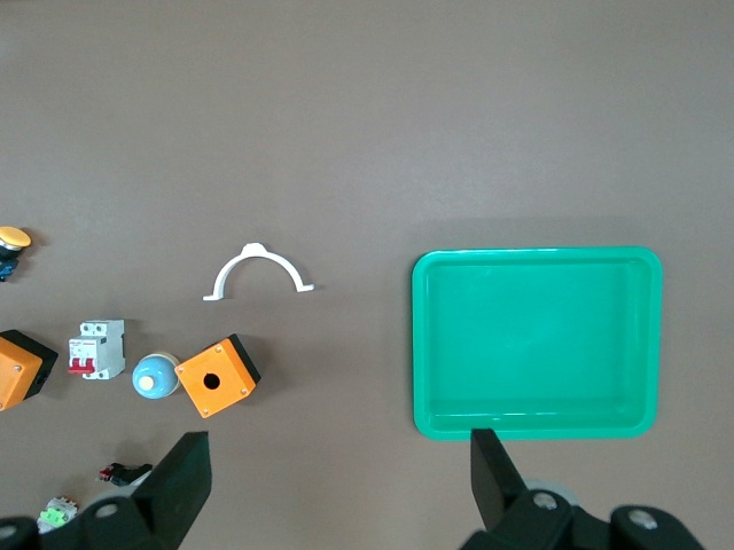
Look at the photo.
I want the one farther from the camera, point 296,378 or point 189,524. From the camera's viewpoint, the farther of point 296,378 and point 189,524 is point 296,378.
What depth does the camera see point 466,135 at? From the lens, point 466,135 is about 598 mm away.
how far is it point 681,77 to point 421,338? Going straight from point 681,77 to point 421,338 covers 492 mm.
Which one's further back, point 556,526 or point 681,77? Between point 556,526 and point 681,77, the object deeper in the scene is point 681,77.
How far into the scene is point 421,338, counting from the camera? Relative to the camera, point 421,338 sits at a depth of 601 mm.
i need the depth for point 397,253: The distance from the camera to point 397,253 comes out to 616 mm.
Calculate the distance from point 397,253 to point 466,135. The distance of point 397,253 from point 466,135 is about 184 mm.
